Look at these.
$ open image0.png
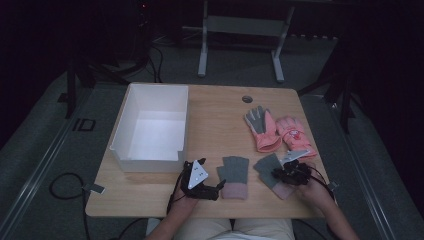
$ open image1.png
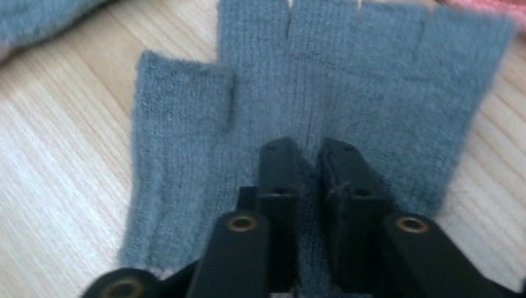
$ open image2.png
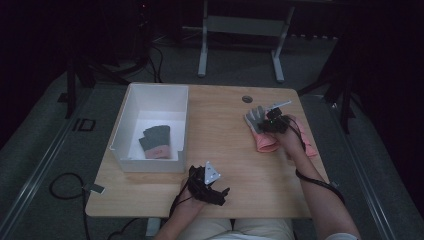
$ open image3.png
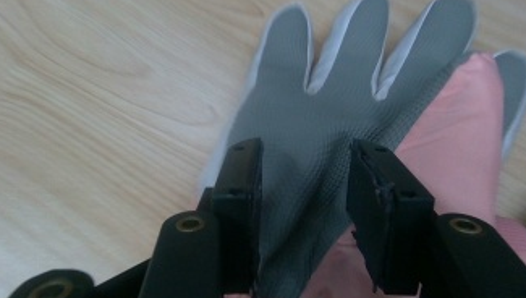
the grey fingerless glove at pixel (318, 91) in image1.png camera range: 0.101m
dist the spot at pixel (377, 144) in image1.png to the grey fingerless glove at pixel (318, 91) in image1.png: 0.023m
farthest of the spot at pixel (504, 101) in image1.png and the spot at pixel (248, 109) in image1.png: the spot at pixel (504, 101) in image1.png
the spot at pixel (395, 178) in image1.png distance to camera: 0.097m
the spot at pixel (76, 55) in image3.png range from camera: 0.174m
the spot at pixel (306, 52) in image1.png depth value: 0.106m
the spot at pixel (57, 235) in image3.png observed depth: 0.141m
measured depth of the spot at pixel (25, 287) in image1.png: 0.108m
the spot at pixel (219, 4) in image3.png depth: 0.189m
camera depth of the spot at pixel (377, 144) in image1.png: 0.098m
